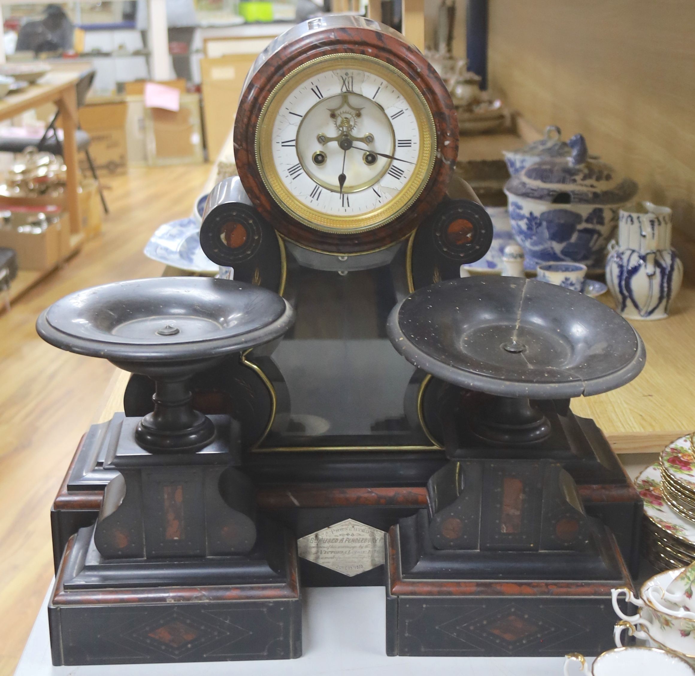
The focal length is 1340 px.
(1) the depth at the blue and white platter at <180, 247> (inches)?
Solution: 77.2 in
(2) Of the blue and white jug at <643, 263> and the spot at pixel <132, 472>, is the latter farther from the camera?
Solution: no
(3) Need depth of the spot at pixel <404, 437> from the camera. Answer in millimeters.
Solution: 1424 mm
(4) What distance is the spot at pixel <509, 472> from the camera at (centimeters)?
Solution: 131.9 cm
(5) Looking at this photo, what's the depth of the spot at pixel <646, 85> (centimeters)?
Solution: 203.4 cm
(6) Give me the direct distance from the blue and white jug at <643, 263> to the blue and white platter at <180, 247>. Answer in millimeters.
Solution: 662 mm
